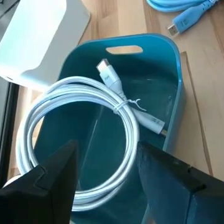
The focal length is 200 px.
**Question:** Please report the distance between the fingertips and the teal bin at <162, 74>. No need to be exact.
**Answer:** 6 in.

